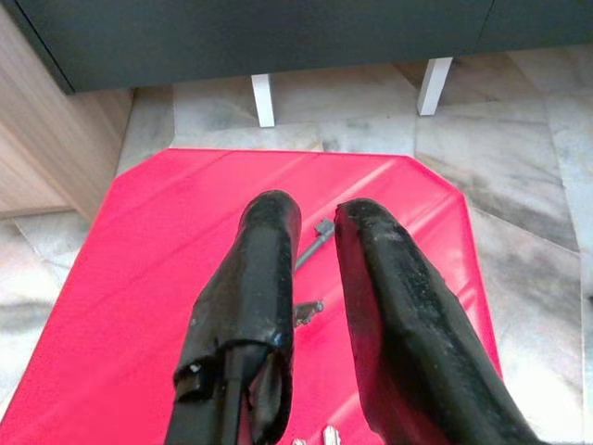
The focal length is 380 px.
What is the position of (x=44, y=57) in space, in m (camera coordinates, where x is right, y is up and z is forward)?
(-0.420, 0.269, 0.648)

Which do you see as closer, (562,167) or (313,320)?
(313,320)

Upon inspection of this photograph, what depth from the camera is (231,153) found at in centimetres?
29.8

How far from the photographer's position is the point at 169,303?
0.224 metres

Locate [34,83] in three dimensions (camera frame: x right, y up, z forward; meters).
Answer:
(-0.427, 0.218, 0.633)

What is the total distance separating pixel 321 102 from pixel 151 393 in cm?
89.6

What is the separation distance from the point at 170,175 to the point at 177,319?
0.385 feet

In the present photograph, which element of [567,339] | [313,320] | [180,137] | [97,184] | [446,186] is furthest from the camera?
[180,137]

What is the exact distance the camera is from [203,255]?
24.2 cm

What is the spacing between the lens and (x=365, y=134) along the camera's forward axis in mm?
907

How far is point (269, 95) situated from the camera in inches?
33.73

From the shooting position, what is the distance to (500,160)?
836 millimetres

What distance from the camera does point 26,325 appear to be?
2.275 feet

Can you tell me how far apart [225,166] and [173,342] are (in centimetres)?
13.6

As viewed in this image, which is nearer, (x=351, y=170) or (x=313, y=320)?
(x=313, y=320)

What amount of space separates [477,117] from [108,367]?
96.4 cm

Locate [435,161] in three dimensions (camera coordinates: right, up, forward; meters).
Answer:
(0.332, 0.118, 0.846)

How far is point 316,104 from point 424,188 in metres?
0.769

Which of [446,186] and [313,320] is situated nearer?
[313,320]

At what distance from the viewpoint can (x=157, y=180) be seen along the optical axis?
0.939 ft

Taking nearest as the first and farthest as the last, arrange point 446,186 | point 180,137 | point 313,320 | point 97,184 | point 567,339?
point 313,320, point 446,186, point 567,339, point 97,184, point 180,137

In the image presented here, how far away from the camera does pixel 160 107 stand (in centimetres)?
102.7

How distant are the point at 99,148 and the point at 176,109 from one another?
26.6 centimetres
